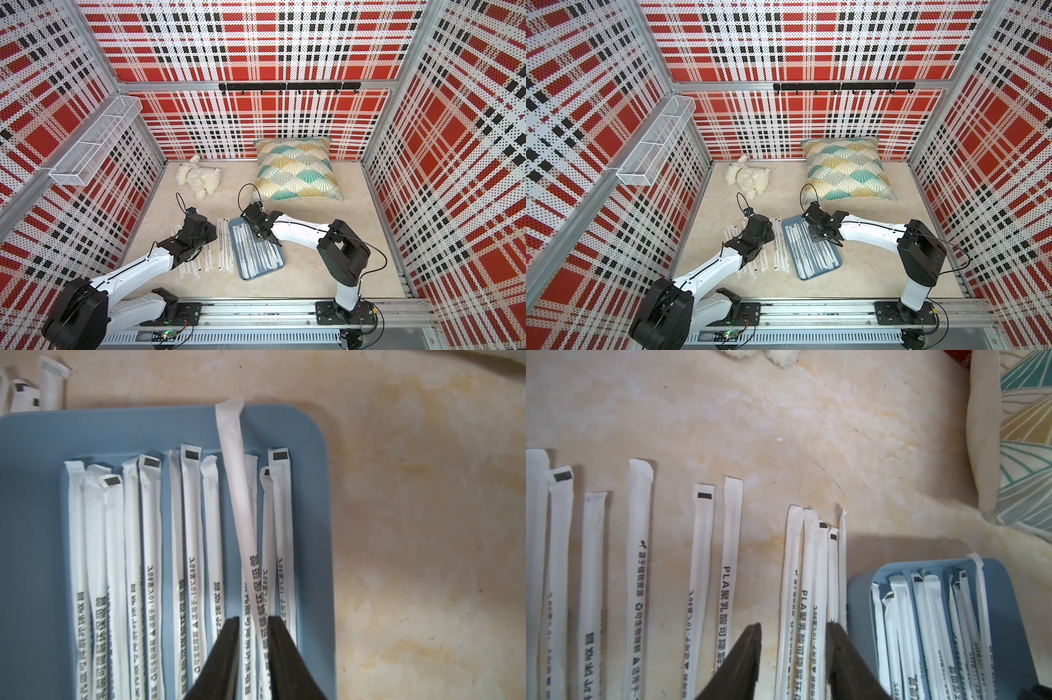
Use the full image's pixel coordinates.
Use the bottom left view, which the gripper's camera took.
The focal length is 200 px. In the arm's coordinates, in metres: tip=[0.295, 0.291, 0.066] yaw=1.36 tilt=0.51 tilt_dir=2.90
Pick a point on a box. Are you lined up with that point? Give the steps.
Box: at (23, 531)
Where the gripper would land: (250, 620)
Offset right in the image ≈ -0.140 m
Offset up in the image ≈ 0.045 m
Image right, in the arm's axes = (cos(yaw), sin(yaw)) = (cos(1.36), sin(1.36)) = (0.209, 0.978)
Image up, in the arm's axes = (-sin(yaw), cos(yaw)) = (-0.978, 0.209)
Move = offset right * image right + offset up * image up = -0.140 * (0.209, 0.978) + 0.045 * (-0.978, 0.209) = (-0.073, -0.128) m
New position = tip + move = (0.295, 0.291) + (-0.073, -0.128) = (0.222, 0.163) m
Distance to move = sqrt((-0.073)^2 + (-0.128)^2) = 0.147 m
Lined up (within 0.02 m)? 0.147 >= 0.02, so no
